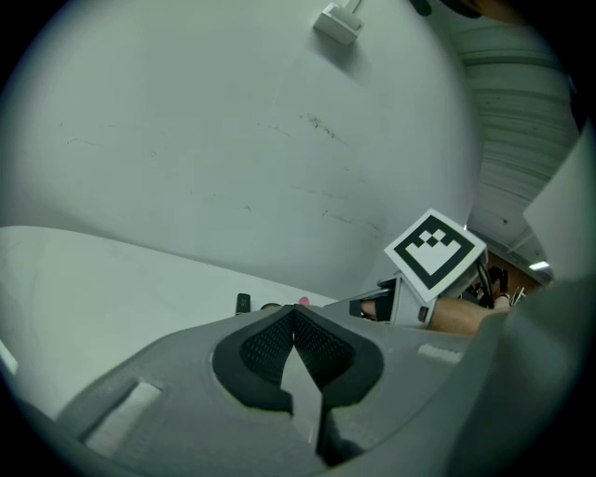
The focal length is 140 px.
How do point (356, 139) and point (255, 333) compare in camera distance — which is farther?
point (356, 139)

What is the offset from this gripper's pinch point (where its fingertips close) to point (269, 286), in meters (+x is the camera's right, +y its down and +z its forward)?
(-0.063, 0.048, 0.164)

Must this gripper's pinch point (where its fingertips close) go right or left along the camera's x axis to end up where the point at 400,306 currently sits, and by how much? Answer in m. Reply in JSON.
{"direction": "right", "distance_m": 0.074}

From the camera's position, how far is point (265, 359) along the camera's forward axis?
0.069 m

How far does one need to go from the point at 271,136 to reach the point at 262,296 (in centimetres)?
28.0

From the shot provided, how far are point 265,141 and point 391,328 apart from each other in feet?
0.898

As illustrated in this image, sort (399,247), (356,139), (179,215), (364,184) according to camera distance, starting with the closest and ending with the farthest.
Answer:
(399,247) → (179,215) → (356,139) → (364,184)

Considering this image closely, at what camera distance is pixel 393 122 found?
25.8cm

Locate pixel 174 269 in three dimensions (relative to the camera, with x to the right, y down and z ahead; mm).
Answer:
(-215, 58, 198)

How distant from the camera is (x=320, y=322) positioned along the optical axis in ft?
0.256

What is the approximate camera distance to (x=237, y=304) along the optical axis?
177 millimetres

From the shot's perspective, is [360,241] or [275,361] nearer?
[275,361]

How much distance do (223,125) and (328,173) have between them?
0.206m

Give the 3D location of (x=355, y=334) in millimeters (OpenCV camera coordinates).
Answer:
(30, 51, 61)

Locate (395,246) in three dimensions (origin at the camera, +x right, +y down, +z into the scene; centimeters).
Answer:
(9.3, 0.9, 11.7)

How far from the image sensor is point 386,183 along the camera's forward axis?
0.325 metres

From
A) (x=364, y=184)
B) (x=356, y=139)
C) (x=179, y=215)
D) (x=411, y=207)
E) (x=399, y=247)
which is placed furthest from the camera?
(x=411, y=207)

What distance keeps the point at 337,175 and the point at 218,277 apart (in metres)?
0.309

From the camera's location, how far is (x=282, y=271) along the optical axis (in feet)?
1.042

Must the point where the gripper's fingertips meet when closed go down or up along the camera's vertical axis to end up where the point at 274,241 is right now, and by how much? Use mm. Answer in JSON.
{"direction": "up", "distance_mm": 43}

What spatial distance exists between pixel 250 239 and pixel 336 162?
23.0 cm

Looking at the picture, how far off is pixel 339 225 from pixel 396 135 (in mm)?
293

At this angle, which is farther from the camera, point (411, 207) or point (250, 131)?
point (411, 207)

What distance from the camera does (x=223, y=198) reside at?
0.714 ft

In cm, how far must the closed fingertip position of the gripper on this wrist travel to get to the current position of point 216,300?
16.4

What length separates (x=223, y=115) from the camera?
0.537 feet

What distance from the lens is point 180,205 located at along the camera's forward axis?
0.194 meters
